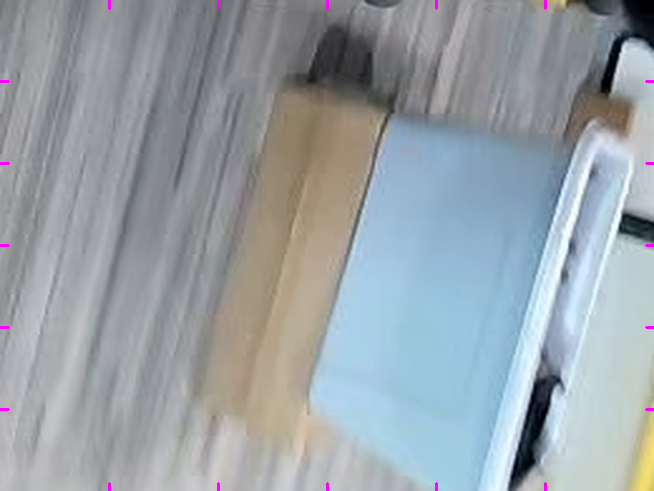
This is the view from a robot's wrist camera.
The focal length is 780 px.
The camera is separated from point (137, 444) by 93.9 centimetres.
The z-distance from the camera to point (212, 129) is 81.9 centimetres.
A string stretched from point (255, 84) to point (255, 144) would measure 7.4 centimetres.
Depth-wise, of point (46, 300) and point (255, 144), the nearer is point (46, 300).
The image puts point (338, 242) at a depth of 92.5 centimetres.
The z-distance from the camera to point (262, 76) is 84.6 centimetres.
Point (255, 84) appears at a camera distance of 84.3 centimetres.
